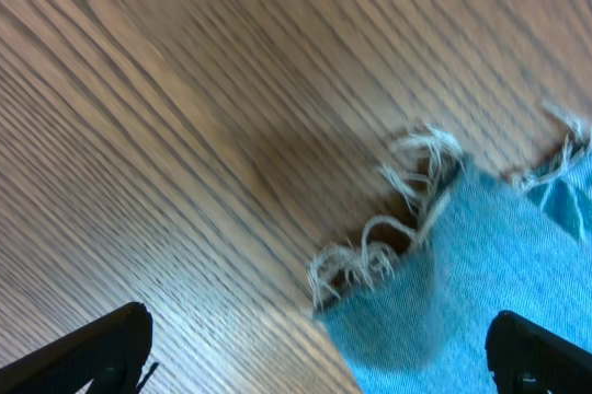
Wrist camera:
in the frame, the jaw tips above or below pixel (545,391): above
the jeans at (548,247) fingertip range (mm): 108
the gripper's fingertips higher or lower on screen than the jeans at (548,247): lower
